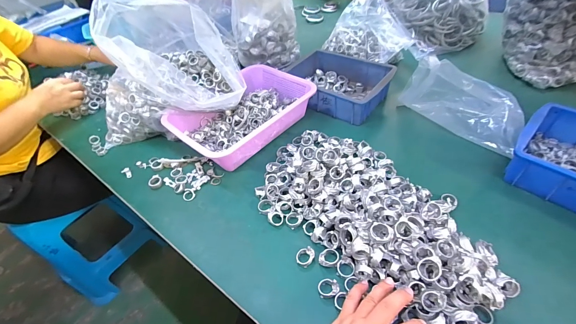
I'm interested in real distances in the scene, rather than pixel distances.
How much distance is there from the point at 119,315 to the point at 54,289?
392 millimetres

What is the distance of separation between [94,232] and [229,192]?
3.490 ft

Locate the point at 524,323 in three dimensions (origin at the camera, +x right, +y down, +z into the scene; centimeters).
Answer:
(29.1, 19.8, 32.7)

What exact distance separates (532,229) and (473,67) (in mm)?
481

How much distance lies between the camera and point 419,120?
23.88 inches

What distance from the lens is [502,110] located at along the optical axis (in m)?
0.487

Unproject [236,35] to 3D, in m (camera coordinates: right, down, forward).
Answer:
(-0.135, -0.334, 0.699)

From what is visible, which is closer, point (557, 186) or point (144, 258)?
point (557, 186)

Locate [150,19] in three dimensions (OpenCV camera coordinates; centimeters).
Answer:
(-48.6, -50.2, 93.6)

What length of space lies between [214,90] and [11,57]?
628mm

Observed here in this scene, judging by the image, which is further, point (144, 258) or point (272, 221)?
point (144, 258)

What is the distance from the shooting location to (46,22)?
3.391ft

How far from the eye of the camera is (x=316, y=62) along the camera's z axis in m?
0.747

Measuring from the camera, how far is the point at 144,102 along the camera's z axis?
0.568 m

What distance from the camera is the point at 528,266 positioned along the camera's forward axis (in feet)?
1.208

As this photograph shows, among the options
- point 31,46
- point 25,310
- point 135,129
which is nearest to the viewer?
point 135,129

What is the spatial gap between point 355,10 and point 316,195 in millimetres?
545

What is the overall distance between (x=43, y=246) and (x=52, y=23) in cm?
85.0

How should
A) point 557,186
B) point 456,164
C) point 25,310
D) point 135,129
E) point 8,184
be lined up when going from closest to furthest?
1. point 557,186
2. point 456,164
3. point 135,129
4. point 8,184
5. point 25,310

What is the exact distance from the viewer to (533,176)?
1.382 ft

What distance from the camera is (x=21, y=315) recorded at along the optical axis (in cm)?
109.4

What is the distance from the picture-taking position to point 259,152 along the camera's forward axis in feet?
1.905

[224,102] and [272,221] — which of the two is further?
[224,102]
